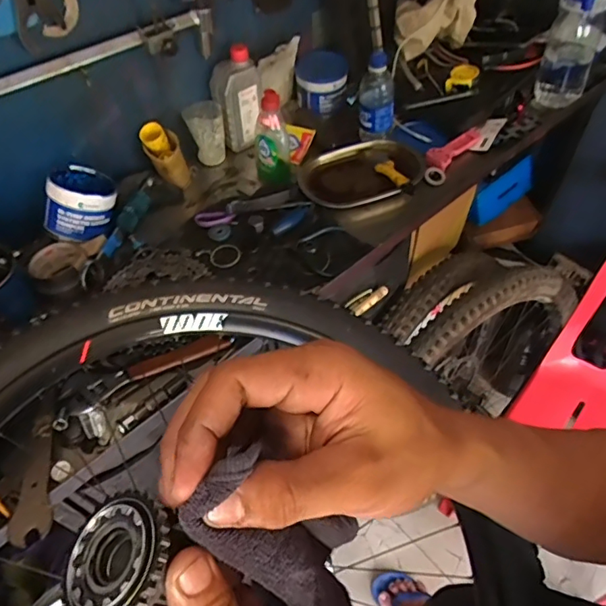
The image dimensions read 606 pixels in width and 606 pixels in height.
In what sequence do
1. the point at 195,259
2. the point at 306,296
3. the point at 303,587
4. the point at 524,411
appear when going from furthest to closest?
the point at 524,411, the point at 195,259, the point at 306,296, the point at 303,587

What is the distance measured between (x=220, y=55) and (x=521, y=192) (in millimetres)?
844

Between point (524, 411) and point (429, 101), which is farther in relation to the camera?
point (524, 411)

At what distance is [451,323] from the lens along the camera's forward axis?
0.934 m

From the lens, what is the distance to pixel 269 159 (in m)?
0.903

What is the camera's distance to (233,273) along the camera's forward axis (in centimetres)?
81.4

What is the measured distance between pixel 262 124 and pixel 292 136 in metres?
0.153

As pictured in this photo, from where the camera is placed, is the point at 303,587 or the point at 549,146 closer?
the point at 303,587

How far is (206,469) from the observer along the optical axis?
0.630 ft

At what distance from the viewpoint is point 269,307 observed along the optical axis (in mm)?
668

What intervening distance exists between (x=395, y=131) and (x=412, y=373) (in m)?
0.545

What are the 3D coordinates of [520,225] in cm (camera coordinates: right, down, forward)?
(57.9, -20.6, 135.7)

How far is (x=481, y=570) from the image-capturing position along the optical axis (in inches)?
22.18

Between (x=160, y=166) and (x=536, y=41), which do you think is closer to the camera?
(x=160, y=166)

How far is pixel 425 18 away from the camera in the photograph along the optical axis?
39.94 inches

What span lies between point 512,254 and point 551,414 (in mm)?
501

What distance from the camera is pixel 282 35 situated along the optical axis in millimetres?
962

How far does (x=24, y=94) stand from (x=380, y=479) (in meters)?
0.770

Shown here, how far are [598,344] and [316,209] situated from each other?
101.7cm

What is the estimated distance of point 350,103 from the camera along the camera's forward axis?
1072 mm

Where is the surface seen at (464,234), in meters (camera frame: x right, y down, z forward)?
(0.417, -0.176, 1.317)

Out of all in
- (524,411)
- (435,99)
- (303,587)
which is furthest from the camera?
(524,411)

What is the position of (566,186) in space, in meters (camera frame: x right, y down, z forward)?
(0.652, -0.287, 1.260)
